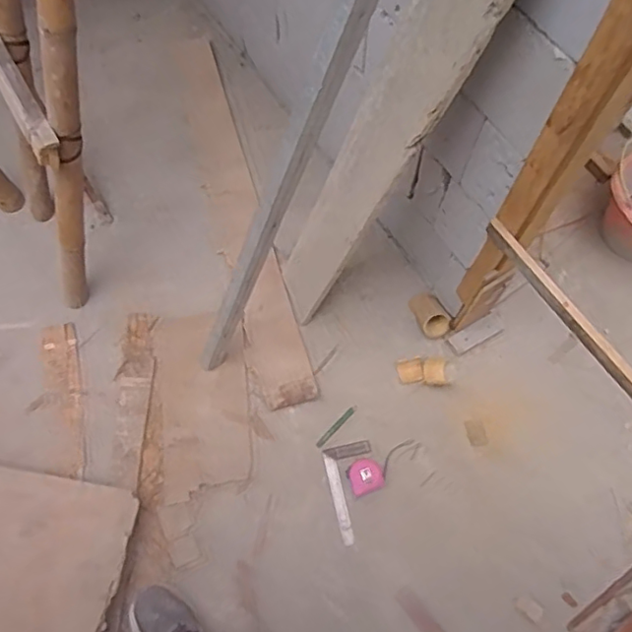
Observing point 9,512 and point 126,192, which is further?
point 126,192

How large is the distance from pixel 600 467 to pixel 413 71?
3.344 feet

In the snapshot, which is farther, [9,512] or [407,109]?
[9,512]

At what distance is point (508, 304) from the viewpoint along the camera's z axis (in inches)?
60.31

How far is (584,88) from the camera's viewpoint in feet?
2.50

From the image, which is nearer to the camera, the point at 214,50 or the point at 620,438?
the point at 620,438

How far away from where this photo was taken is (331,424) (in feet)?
4.61

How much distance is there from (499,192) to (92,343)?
103.1cm

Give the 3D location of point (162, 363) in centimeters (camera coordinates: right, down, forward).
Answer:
(-37.7, 11.8, 144.0)

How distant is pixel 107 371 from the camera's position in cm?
143.7

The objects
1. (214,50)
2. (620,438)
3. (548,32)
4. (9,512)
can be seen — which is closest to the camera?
(548,32)

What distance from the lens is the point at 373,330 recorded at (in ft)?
4.95

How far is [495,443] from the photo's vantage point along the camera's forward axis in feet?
4.60

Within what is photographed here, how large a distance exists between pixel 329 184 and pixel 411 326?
1.534 ft

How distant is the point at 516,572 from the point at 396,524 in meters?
0.28

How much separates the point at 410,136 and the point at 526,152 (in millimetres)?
193

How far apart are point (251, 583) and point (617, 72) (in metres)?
1.16

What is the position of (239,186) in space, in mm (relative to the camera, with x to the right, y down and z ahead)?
(-215, -365, 1648)

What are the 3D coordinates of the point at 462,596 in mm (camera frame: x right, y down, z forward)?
(320, 613, 1280)

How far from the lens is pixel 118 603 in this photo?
123.1 centimetres

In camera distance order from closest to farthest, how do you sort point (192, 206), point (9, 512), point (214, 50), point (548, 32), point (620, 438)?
1. point (548, 32)
2. point (9, 512)
3. point (620, 438)
4. point (192, 206)
5. point (214, 50)

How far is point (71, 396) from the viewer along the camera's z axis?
1416mm

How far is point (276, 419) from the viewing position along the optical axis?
1.40 m
